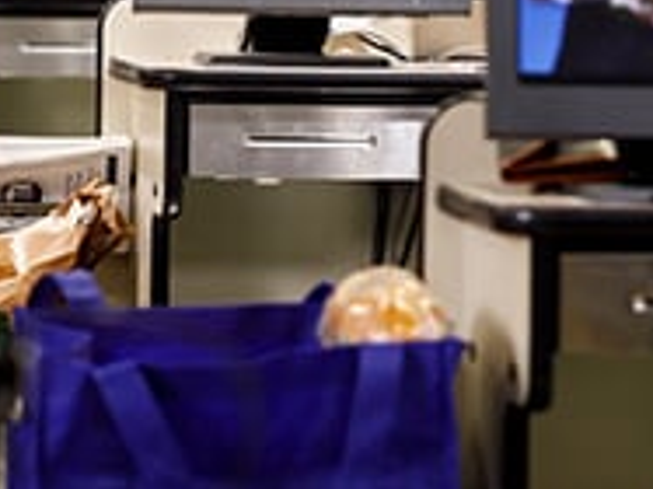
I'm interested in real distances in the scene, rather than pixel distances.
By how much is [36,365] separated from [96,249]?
5.33 feet

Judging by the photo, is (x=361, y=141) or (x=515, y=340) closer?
(x=515, y=340)

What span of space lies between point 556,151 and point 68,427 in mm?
852

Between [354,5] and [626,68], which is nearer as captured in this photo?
[626,68]

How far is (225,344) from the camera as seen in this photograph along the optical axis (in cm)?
471

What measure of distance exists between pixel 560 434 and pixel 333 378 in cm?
84

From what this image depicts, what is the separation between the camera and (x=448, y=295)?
480 centimetres

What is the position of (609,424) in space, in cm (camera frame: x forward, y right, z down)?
(514, 37, 23)

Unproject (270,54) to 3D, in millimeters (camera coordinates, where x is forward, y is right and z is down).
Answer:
(6267, -89, -302)

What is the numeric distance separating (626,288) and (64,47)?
3.62m

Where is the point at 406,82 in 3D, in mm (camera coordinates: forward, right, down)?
(6057, 123, -249)

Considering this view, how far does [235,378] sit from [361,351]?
0.14m

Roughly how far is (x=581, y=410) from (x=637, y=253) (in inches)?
29.3

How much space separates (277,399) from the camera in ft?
14.3

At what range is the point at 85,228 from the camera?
5.90 m

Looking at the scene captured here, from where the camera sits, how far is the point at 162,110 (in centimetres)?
606

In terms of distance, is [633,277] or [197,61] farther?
[197,61]

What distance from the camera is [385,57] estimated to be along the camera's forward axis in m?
6.38

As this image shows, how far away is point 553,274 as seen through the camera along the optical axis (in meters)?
4.40

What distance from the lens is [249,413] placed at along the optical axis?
14.2ft

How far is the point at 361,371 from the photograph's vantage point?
434 centimetres
